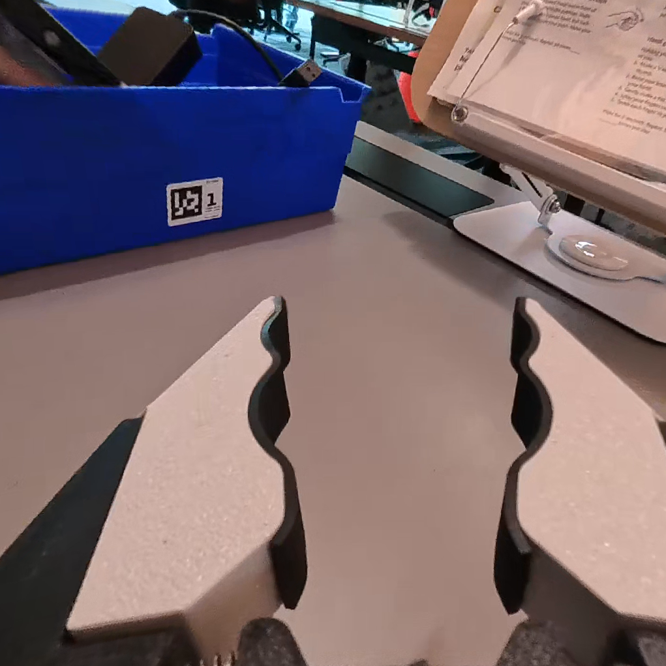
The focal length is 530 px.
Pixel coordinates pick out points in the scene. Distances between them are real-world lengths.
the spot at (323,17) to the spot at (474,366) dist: 2257 millimetres
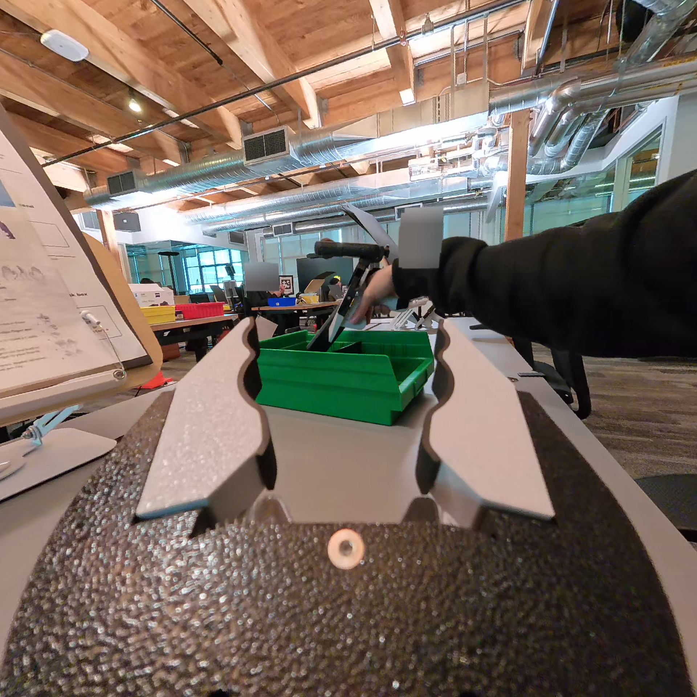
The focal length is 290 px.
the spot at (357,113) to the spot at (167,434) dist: 4897 millimetres
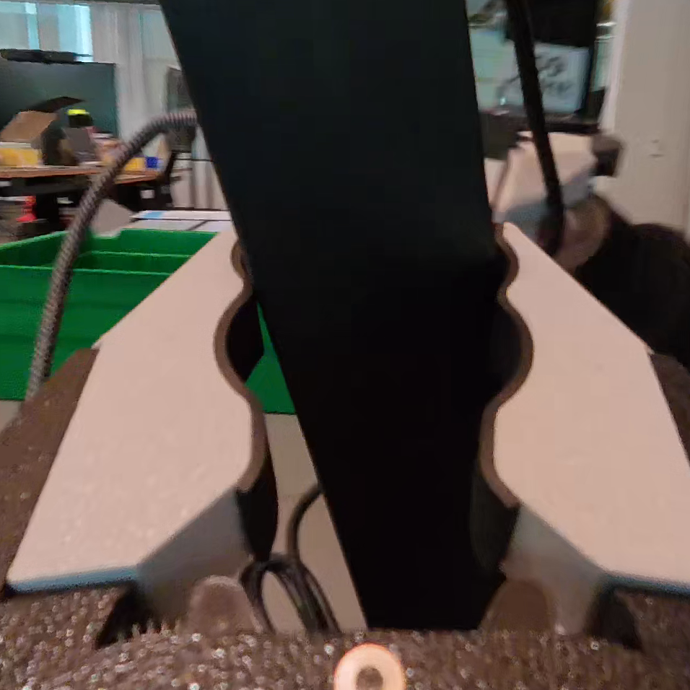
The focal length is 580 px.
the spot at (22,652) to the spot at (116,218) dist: 4450 millimetres
